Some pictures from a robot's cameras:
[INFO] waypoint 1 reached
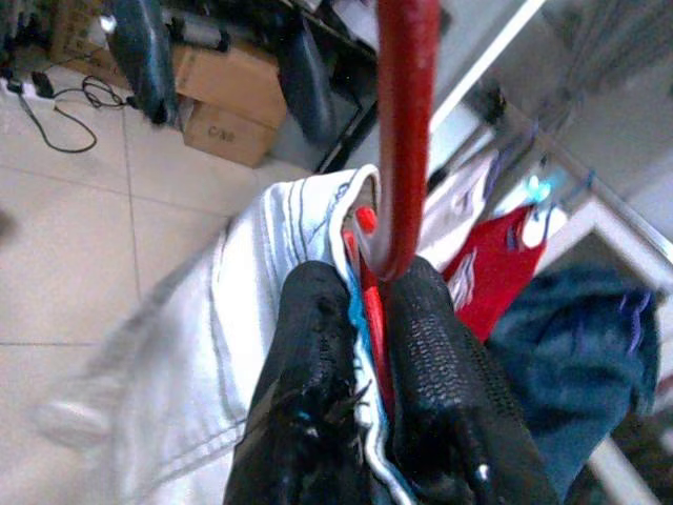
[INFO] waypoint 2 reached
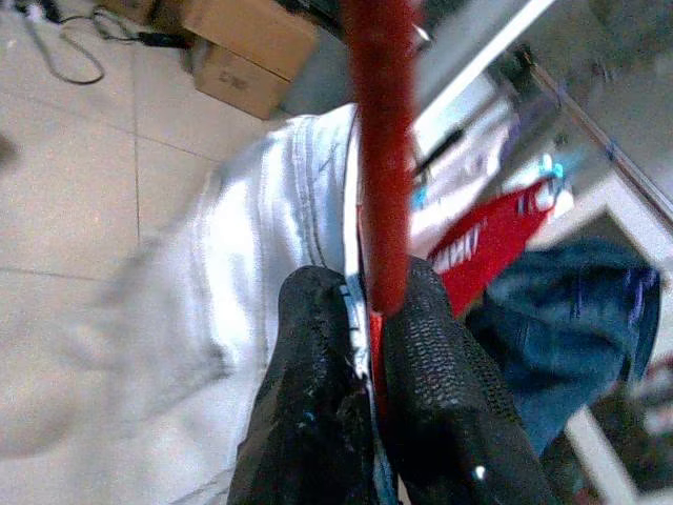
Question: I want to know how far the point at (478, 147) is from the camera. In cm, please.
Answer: 81.3 cm

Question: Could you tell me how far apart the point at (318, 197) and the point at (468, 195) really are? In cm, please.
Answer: 67.0 cm

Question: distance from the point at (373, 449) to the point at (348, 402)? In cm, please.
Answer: 0.8 cm

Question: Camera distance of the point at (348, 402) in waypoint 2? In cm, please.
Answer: 6.2 cm

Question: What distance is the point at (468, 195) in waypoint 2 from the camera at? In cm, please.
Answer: 73.6 cm

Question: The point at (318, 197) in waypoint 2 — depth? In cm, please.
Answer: 11.1 cm

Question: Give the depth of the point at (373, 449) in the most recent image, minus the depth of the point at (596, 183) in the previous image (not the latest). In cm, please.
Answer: -63.6 cm

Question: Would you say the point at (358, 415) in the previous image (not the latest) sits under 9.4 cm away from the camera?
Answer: Yes

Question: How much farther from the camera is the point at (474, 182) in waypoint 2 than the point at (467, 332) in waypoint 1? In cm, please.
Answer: 68.2 cm

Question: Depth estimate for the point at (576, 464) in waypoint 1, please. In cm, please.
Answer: 54.1 cm

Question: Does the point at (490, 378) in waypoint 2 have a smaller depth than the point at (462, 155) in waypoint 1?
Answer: Yes

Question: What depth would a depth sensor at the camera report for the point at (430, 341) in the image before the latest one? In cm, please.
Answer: 6.2 cm

